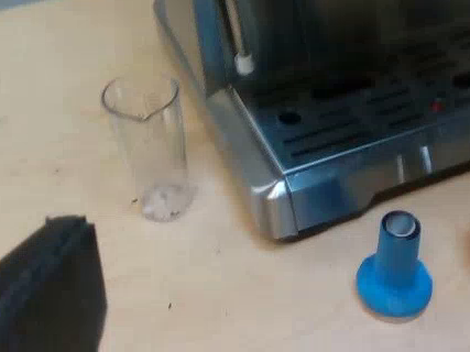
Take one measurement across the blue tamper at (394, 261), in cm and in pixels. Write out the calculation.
Real size: about 7.3 cm
Endpoints: (394, 211), (394, 318)
Size in pixels = 318 - 211 = 107 px
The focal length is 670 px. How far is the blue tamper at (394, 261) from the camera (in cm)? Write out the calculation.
Depth = focal length * real size / size in pixels = 670 * 7.3 / 107 = 45.7 cm
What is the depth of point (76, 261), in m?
0.105
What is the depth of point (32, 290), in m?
0.090
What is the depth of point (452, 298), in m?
0.453
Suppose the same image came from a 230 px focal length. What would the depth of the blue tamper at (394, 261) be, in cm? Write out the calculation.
Depth = focal length * real size / size in pixels = 230 * 7.3 / 107 = 15.7 cm
